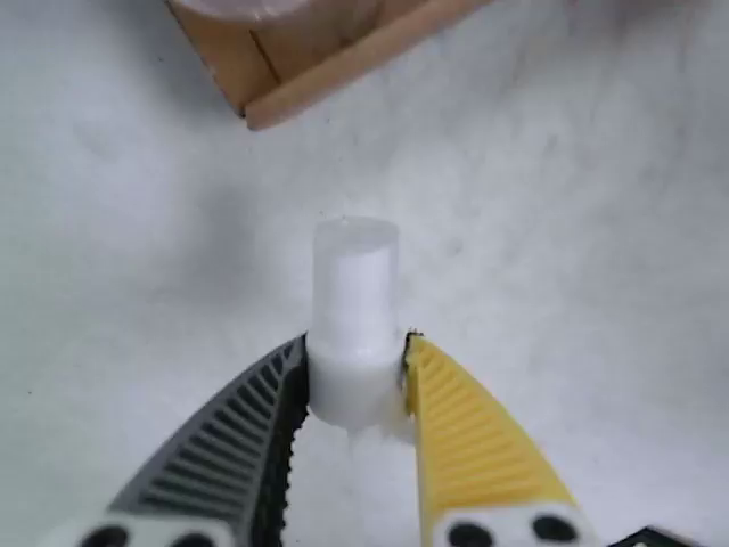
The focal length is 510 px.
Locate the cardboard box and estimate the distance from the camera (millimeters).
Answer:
(309, 86), 112 millimeters

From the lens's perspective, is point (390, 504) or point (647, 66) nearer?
point (647, 66)

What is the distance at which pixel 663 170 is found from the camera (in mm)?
162

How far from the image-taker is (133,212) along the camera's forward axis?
7.09 inches

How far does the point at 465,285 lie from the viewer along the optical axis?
18.1 centimetres

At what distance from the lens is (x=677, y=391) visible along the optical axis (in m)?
0.19

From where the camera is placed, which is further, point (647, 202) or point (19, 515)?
point (19, 515)

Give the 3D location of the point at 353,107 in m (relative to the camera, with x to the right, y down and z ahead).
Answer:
(-0.004, -0.053, 0.162)

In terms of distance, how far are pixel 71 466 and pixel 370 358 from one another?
176 mm

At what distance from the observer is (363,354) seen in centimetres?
12.0

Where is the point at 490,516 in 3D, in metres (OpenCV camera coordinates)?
(0.019, 0.036, 0.077)

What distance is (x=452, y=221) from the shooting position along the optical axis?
0.17 meters

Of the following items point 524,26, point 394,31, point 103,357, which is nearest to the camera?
point 394,31

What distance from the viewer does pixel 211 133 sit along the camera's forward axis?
0.552ft

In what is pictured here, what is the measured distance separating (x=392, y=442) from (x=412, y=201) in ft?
0.32

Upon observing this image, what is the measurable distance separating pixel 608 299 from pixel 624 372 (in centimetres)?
3.0

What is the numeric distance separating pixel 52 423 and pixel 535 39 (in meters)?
0.23

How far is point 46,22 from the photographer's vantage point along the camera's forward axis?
0.16 m
